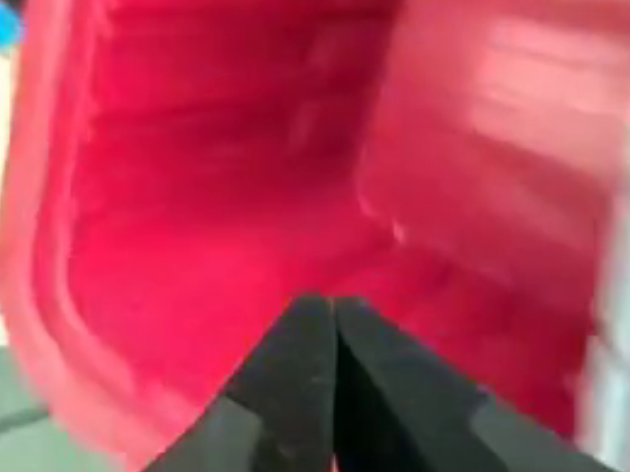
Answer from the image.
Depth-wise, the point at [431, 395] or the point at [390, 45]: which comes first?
point at [431, 395]
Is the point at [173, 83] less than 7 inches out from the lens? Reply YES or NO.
NO.
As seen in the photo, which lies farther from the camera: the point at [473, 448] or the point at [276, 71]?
point at [276, 71]
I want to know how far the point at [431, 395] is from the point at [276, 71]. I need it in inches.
7.7
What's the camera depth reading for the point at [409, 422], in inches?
2.8
